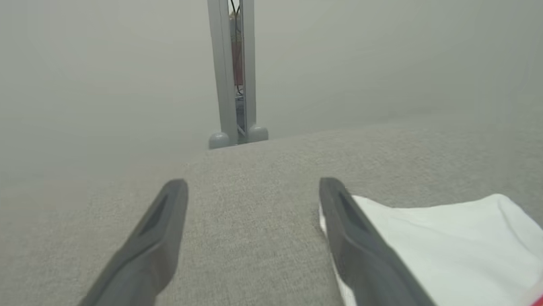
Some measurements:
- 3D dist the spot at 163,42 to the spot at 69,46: 5.3 in
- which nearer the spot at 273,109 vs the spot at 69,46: the spot at 69,46
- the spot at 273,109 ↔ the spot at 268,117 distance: 0.8 in
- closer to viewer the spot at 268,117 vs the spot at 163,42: the spot at 163,42
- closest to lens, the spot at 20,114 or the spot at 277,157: the spot at 277,157
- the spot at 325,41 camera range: 23.3 in
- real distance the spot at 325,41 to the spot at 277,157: 14.1 in
